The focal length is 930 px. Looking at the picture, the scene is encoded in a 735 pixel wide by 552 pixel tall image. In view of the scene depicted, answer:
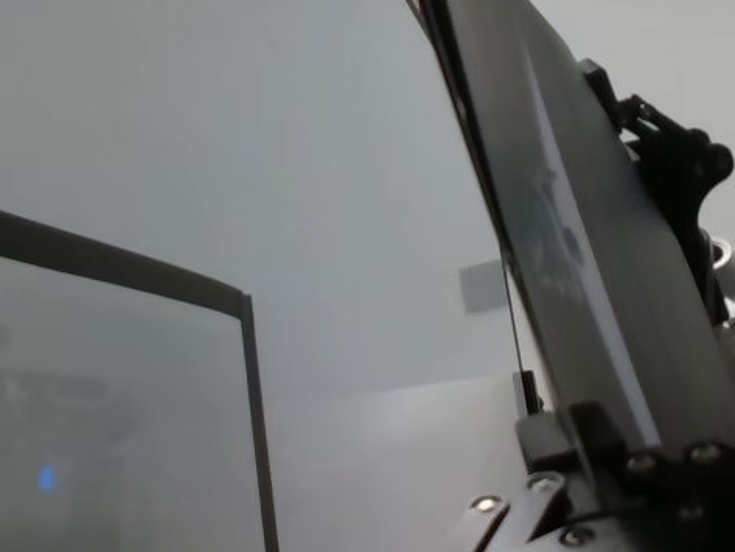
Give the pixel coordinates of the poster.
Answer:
(541, 181)

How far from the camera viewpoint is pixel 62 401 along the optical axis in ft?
1.155

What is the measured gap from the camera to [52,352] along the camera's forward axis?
0.348m

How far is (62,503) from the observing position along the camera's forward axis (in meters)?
0.346

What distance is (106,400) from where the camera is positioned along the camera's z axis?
38.0 cm

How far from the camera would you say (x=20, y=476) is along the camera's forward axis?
12.83 inches

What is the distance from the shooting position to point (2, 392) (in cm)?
32.3

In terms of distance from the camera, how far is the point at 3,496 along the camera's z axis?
317 mm

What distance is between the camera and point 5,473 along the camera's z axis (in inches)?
12.59
